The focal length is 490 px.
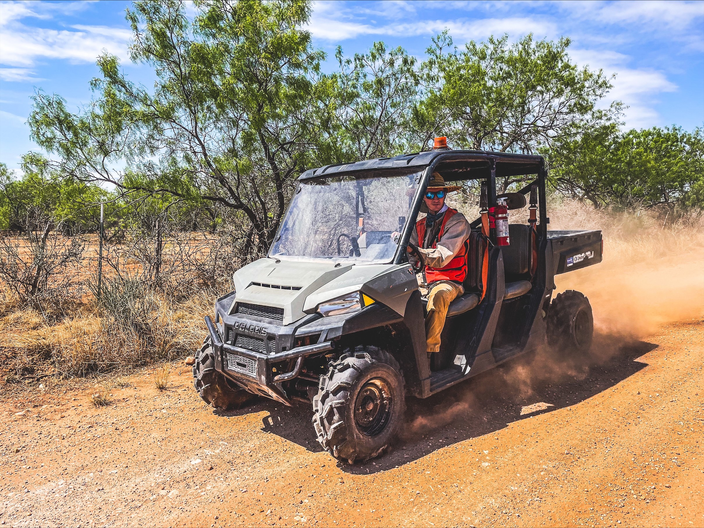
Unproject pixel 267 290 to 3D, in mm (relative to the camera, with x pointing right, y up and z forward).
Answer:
(-712, -220, 4176)

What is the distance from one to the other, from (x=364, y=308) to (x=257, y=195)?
680cm

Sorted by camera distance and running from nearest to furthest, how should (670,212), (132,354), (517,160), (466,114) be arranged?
(517,160)
(132,354)
(466,114)
(670,212)

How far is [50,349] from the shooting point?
6.61 m

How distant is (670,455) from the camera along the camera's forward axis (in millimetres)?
3836

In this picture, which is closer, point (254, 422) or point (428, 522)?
point (428, 522)

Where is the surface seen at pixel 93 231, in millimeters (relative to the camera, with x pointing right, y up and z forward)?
(-5035, 637, 9609)

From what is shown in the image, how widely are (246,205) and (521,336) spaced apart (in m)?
6.75

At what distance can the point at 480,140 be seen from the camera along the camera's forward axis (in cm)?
1491

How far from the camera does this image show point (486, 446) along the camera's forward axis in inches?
162

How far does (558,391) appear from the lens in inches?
211

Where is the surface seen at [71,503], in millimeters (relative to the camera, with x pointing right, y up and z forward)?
(-2021, -1727, 3557)

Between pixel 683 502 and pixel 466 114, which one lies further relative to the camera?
pixel 466 114

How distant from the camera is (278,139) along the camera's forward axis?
1013cm

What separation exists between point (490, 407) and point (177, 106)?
25.4ft

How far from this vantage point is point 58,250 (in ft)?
28.0

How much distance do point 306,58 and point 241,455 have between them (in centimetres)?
800

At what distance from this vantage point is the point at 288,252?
16.0ft

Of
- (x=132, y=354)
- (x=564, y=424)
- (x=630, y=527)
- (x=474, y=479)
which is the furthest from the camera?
(x=132, y=354)

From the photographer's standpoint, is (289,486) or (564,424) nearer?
(289,486)

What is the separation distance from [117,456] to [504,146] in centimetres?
1401

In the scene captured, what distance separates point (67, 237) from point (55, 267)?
0.58 metres

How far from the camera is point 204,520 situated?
3275 millimetres
